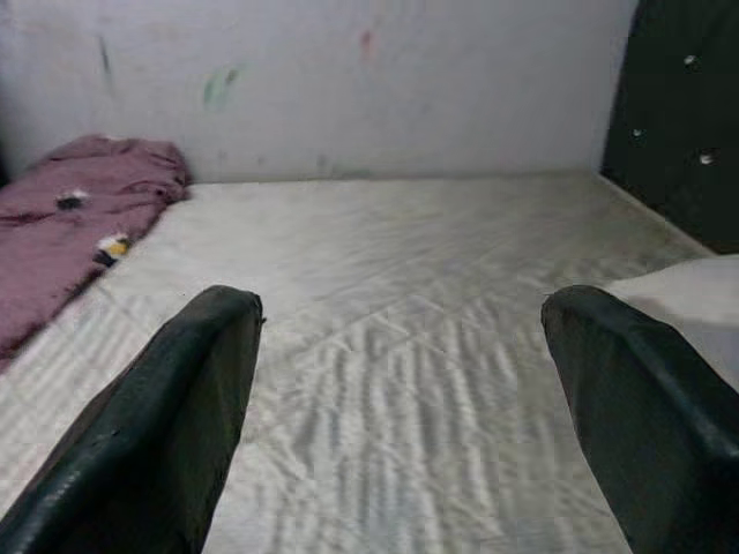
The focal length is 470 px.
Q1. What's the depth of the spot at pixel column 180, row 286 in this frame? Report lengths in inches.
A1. Roughly 35.4 inches from the viewpoint.

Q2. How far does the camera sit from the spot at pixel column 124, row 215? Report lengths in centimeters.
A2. Its depth is about 114.4 centimeters.

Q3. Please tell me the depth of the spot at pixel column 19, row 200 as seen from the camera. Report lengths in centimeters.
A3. I'd estimate 117.7 centimeters.

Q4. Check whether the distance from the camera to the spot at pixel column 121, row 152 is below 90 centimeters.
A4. No.

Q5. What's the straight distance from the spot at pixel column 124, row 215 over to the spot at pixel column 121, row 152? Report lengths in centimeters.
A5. It's about 30.2 centimeters.

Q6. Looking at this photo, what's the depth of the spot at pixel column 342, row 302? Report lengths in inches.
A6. 32.7 inches from the camera.

